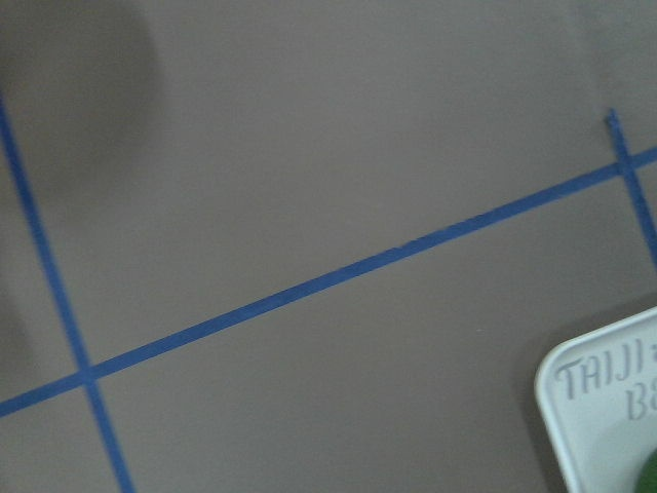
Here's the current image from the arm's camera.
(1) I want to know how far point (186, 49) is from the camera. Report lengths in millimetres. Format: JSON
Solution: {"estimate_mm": 338}
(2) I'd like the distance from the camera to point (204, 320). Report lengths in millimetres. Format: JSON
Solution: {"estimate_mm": 340}
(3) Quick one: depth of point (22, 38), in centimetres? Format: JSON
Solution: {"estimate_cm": 33.9}
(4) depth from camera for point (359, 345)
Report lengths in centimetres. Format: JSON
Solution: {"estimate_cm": 33.9}
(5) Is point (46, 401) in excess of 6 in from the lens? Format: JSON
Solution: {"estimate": true}
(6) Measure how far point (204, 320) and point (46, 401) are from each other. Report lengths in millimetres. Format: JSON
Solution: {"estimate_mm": 128}
